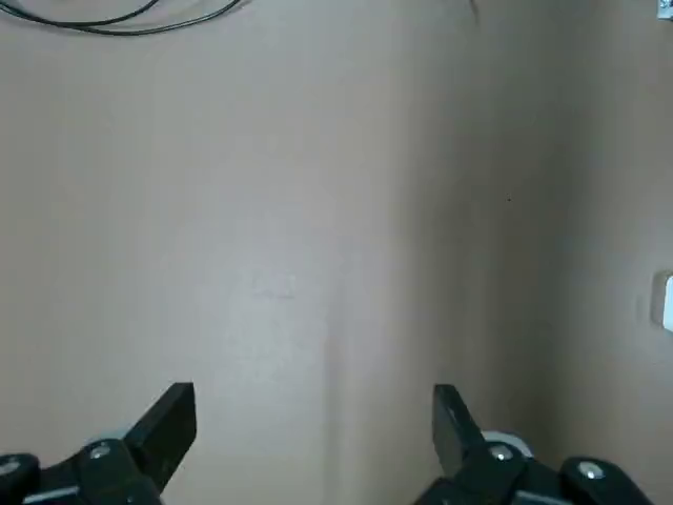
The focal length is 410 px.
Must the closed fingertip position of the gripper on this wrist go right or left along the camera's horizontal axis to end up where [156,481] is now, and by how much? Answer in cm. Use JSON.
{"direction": "left", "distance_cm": 4.3}

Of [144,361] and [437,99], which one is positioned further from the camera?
[144,361]

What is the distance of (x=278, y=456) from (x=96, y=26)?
28.34 inches

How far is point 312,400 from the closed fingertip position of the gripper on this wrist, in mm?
520

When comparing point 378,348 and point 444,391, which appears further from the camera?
point 378,348

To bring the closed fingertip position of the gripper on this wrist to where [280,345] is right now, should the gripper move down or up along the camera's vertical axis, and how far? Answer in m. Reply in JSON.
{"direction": "down", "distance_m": 0.086}

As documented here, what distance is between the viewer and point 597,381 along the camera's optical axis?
2.075 ft

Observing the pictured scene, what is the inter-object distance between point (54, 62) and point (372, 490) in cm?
82.9

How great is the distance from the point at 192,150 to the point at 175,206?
0.089 metres

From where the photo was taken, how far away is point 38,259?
2.087ft

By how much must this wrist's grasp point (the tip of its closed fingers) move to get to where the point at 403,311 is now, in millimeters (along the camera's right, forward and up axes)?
(108, 473, -32)

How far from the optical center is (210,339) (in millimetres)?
640

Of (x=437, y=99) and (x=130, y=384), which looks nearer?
(x=437, y=99)

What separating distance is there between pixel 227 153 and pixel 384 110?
9.59 inches

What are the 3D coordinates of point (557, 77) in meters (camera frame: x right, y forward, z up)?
(0.323, 0.596, 0.267)

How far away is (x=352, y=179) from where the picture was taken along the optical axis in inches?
24.21

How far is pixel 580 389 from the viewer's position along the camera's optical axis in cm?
63.4

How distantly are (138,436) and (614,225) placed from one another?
0.697 meters

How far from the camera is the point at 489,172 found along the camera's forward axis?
609 millimetres

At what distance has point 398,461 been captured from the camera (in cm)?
64.9

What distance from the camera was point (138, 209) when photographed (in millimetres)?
626

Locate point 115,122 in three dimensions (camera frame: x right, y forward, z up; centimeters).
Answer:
(-34.0, 61.6, 20.7)

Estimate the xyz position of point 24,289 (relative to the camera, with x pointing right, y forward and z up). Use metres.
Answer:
(-0.497, 0.640, -0.050)

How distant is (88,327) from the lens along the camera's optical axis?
0.643m

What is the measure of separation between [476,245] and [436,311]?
11.8cm
